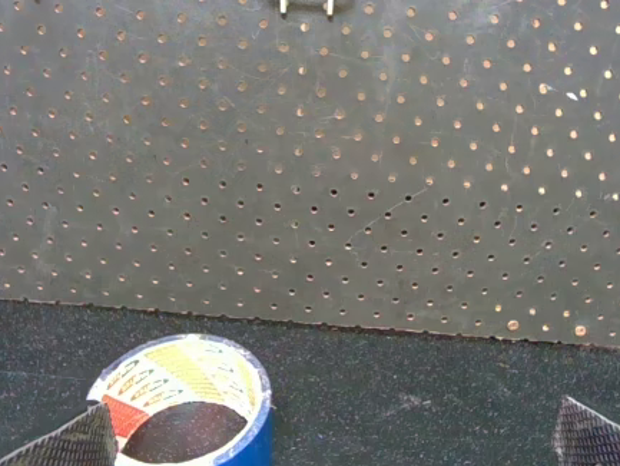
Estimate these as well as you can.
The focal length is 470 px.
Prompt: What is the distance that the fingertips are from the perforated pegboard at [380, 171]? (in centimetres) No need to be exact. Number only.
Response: 24

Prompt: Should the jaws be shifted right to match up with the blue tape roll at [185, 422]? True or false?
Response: False.

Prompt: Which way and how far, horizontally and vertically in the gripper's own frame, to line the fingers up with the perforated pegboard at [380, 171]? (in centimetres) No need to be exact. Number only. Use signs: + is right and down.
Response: [3, 2]

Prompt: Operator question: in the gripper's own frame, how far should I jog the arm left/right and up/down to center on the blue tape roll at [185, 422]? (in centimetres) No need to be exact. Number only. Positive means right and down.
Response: [-9, 14]

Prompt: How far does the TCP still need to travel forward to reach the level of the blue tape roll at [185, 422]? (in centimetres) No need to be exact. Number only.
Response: 12

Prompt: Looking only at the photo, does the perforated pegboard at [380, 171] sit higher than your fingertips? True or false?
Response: True.

